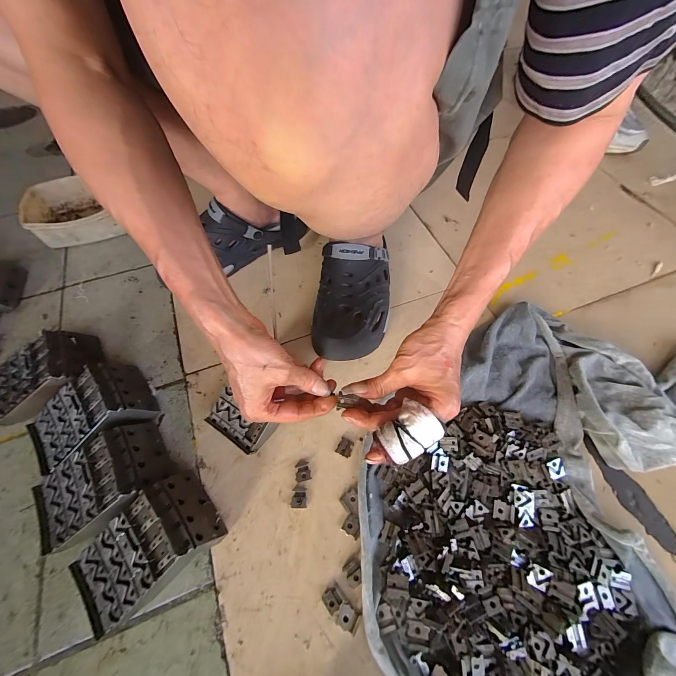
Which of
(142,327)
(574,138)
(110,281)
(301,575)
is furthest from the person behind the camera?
(110,281)

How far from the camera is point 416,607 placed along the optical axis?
1.002 feet

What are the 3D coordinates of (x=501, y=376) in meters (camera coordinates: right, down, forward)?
(0.238, 0.055, 0.433)

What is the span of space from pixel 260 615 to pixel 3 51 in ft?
2.00

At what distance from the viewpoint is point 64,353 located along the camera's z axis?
0.40m

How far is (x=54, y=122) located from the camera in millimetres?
246

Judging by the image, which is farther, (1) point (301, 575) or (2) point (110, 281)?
(2) point (110, 281)

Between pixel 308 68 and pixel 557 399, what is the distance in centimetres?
48.6

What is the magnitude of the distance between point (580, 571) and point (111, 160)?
1.994 feet

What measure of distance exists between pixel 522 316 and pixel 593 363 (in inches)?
4.68

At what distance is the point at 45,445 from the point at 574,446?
2.211 ft

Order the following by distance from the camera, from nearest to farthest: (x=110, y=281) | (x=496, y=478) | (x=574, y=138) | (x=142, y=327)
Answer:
(x=574, y=138) → (x=496, y=478) → (x=142, y=327) → (x=110, y=281)

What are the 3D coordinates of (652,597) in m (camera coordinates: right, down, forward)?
(0.337, 0.279, 0.319)

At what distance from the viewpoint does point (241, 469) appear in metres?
0.38

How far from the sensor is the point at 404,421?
258 millimetres

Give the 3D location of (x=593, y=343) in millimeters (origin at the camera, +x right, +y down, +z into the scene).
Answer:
(383, 8, 446)

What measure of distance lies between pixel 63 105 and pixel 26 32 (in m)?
0.04

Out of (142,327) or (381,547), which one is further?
(142,327)

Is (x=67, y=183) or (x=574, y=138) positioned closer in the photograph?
(x=574, y=138)

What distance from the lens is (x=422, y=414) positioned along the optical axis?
0.830 ft

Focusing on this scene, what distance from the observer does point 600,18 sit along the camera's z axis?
6.24 inches

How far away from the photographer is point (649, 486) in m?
0.38

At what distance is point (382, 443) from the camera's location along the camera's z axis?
0.822 feet
